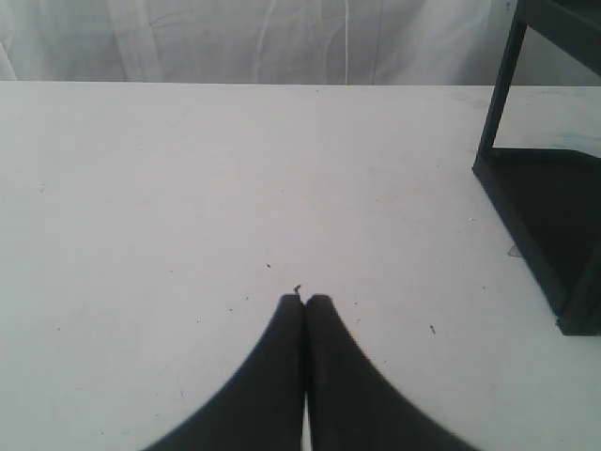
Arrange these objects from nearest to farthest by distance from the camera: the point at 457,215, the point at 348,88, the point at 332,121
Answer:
the point at 457,215 → the point at 332,121 → the point at 348,88

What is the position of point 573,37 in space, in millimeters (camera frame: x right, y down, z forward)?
(177, -109, 303)

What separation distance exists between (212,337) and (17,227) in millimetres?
214

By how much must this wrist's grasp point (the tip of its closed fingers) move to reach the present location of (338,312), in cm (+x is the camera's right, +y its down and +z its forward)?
(2.5, 4.3, 20.1)

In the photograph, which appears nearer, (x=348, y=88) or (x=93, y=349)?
(x=93, y=349)

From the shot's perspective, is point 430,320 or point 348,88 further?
point 348,88

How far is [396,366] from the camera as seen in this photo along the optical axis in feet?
0.934

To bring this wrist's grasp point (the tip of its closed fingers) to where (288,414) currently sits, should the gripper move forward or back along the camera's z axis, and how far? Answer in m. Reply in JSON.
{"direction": "back", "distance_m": 0.052}

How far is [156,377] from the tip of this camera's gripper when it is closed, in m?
0.191

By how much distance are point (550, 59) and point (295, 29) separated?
0.395m

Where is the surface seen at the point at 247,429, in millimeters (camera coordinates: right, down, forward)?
(-7, 30, 63)

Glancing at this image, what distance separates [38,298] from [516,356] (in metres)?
0.322

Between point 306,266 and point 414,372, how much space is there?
0.375ft

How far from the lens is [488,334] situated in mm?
309

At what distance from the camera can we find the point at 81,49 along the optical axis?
2.346 ft

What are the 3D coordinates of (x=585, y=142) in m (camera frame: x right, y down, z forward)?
(0.335, -0.073, 0.547)

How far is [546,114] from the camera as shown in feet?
2.035

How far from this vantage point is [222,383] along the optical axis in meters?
0.273

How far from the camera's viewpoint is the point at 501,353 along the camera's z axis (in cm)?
29.6

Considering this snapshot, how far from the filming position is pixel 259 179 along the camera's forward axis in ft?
1.535

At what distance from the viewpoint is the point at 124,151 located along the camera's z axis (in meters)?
0.514

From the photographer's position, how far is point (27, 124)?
567 millimetres

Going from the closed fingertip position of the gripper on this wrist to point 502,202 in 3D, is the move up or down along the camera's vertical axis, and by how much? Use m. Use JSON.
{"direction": "up", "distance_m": 0.034}

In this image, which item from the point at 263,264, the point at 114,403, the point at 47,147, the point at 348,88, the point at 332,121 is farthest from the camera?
the point at 348,88

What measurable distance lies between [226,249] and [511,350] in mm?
217

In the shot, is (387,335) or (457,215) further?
(457,215)

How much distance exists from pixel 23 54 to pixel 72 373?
0.625m
